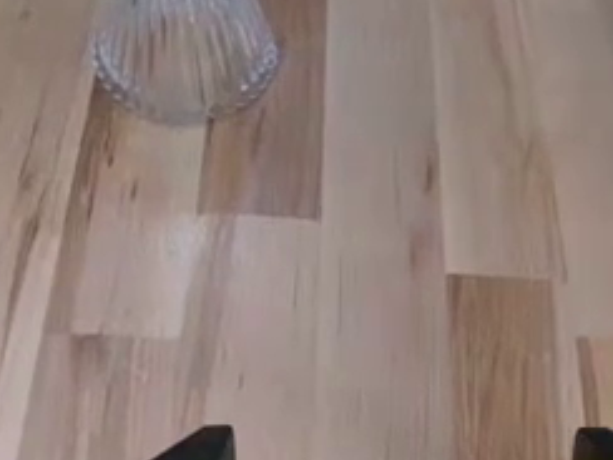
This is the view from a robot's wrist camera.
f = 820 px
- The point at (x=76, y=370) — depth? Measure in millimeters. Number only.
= 256
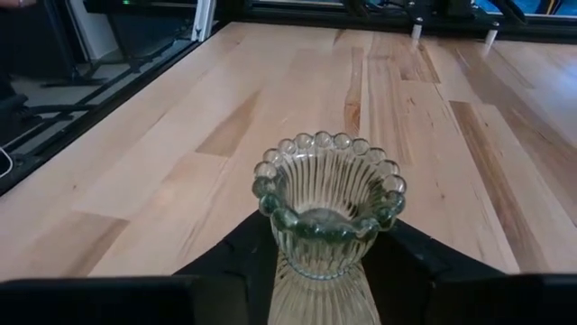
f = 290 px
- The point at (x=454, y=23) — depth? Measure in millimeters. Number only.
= 439
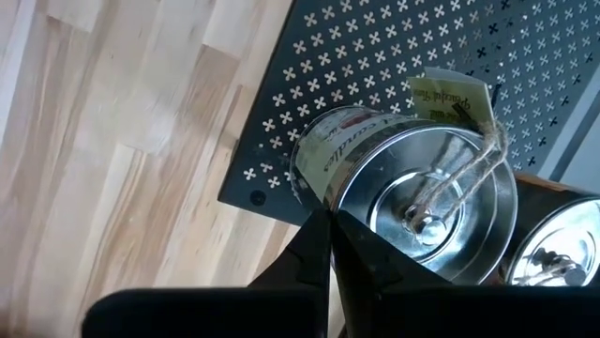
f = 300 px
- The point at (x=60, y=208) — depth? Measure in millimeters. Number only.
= 302
